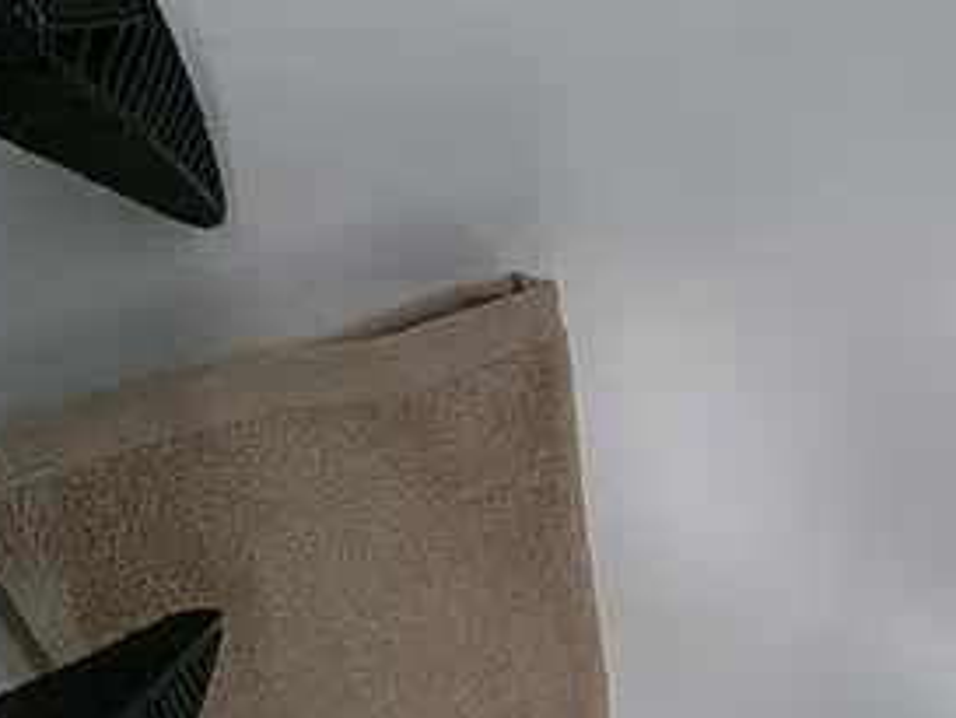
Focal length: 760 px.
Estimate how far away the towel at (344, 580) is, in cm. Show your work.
Actual size ≈ 17.5 cm
Opposite edges: (0, 619), (588, 553)
Size in the image = √((588 - 0)² + (619 - 553)²) = 592 px
Depth = focal length × actual size / size in the image = 760 × 17.5 / 592 = 22.5 cm
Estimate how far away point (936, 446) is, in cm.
41.1
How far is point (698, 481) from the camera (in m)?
0.31
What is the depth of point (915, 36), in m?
0.29
